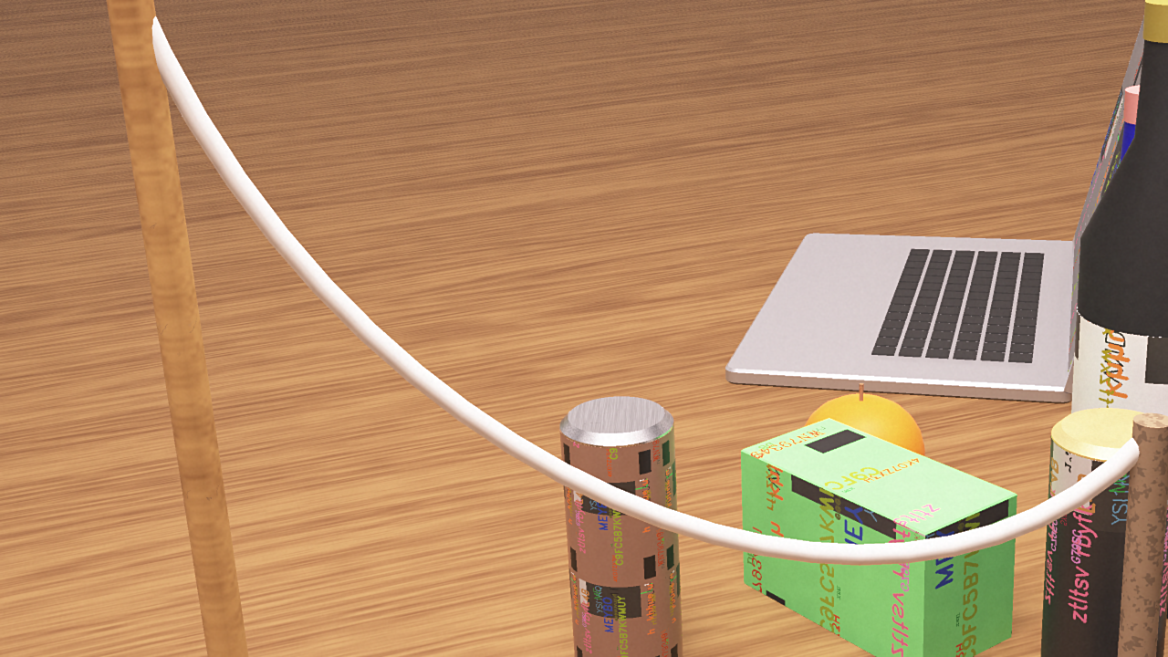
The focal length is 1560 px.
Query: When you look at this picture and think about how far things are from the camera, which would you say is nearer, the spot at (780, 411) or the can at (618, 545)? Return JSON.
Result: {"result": "can at (618, 545)"}
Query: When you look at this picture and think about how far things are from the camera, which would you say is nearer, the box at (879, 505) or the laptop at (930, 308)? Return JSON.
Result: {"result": "box"}
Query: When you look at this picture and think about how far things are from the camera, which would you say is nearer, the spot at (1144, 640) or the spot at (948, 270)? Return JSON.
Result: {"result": "spot at (1144, 640)"}
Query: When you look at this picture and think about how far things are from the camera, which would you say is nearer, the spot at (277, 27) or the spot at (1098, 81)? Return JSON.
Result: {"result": "spot at (1098, 81)"}
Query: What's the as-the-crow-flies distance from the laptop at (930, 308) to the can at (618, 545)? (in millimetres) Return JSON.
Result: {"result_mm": 561}
